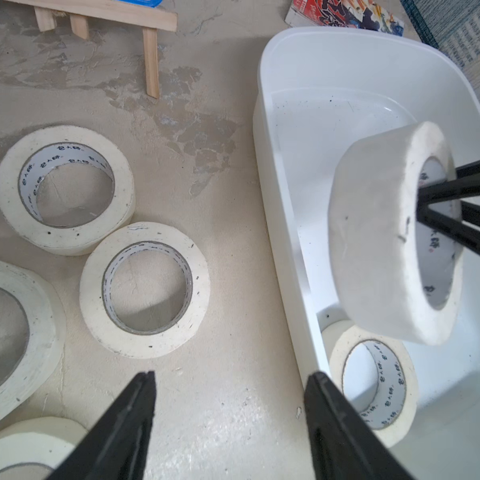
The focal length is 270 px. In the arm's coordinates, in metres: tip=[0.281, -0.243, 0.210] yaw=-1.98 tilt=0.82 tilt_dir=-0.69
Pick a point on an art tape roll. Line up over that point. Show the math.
Art tape roll: pixel (52, 147)
Where the gripper would land: (181, 345)
Error right in the picture ≈ -0.133 m
Error up in the picture ≈ 0.168 m
Picture right, in the arm's axes = (cos(yaw), sin(yaw)) = (cos(-1.98), sin(-1.98)) = (-0.398, -0.917)
Picture up, in the arm's axes = (-sin(yaw), cos(yaw)) = (0.917, -0.398)
Move = error right × picture right + error up × picture up = -0.133 × (-0.398, -0.917) + 0.168 × (0.917, -0.398) = (0.207, 0.055) m
New position = tip + move = (0.281, -0.243) + (0.207, 0.055) = (0.488, -0.188) m
Length of the move = √(0.207² + 0.055²) = 0.214 m
Lined up to begin with (within 0.02 m)? 0.214 ≥ 0.02, so no
